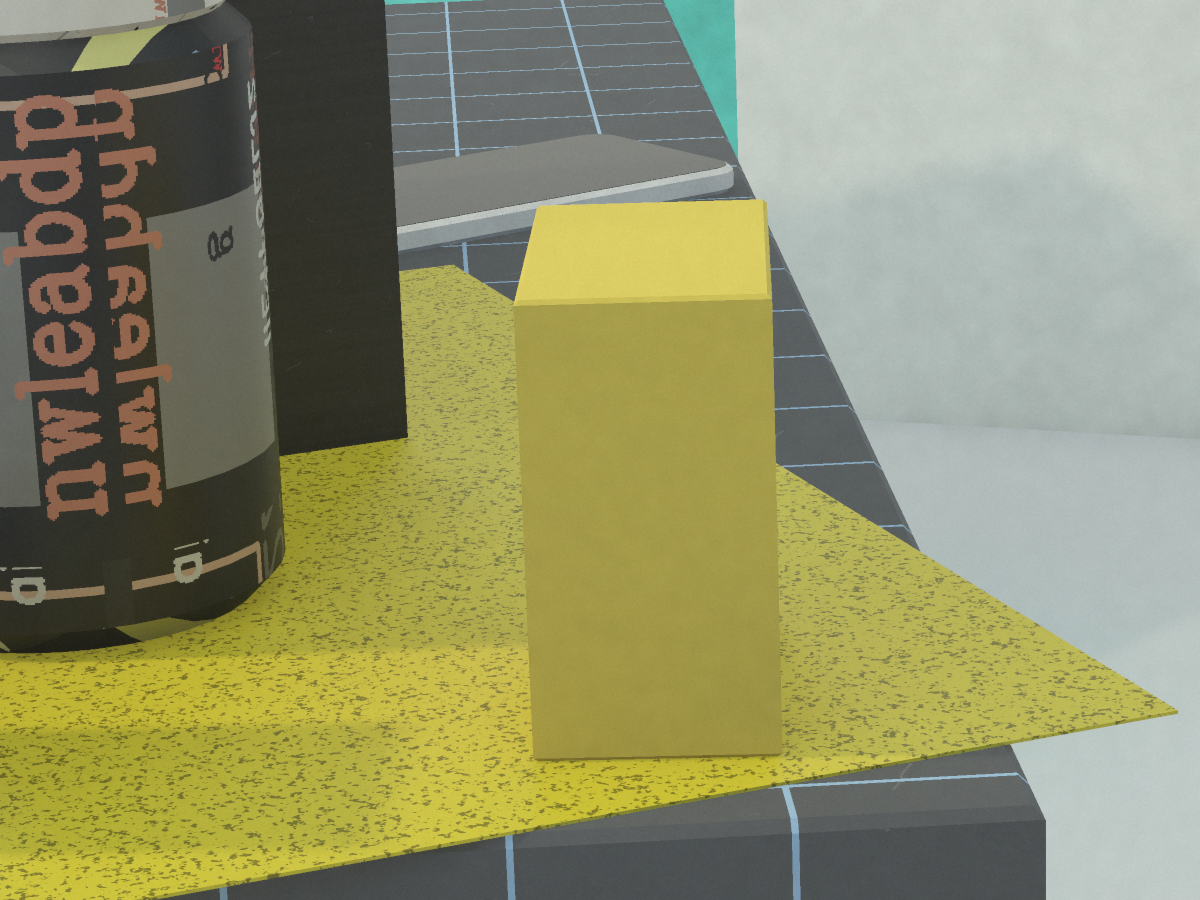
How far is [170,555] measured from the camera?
2.227 ft

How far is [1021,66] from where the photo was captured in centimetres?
397.1

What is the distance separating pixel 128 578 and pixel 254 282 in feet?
0.210

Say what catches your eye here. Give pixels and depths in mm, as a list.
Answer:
- box [649,481]: 601 mm

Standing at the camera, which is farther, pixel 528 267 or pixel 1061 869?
pixel 1061 869

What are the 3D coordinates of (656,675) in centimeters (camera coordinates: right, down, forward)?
(1.0, 3.9, 61.0)

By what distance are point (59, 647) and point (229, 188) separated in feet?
0.313

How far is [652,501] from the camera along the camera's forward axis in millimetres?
602

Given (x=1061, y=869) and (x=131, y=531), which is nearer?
(x=131, y=531)

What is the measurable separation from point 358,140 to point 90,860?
0.260 metres

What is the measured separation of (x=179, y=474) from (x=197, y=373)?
2.0 cm

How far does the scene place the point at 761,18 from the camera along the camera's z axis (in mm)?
4056

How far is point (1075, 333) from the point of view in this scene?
4037mm

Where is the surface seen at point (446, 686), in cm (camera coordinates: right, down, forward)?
(-2.9, 4.4, 65.5)

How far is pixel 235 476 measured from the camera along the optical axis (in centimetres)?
68.8

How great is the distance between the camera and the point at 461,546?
738 mm

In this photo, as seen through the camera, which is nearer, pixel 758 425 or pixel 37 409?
pixel 758 425

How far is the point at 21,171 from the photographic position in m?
0.649
